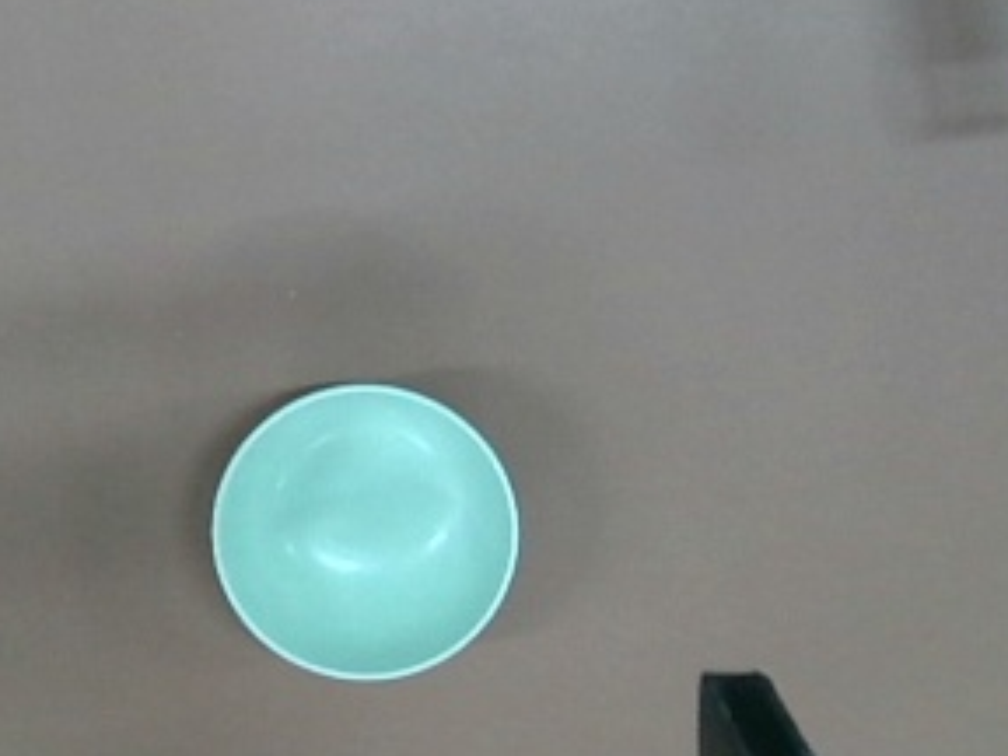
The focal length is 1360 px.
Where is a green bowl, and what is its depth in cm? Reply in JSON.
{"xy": [362, 526], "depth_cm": 63.9}
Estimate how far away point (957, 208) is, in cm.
62.1
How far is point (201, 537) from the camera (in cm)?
64.3
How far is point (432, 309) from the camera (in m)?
0.630
